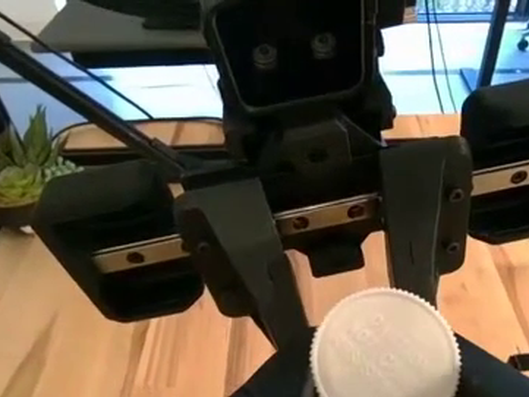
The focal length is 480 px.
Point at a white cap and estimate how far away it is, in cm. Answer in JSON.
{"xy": [384, 364], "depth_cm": 8.3}
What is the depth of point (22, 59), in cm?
55.3
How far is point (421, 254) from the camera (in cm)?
15.3
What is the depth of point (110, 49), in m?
0.902
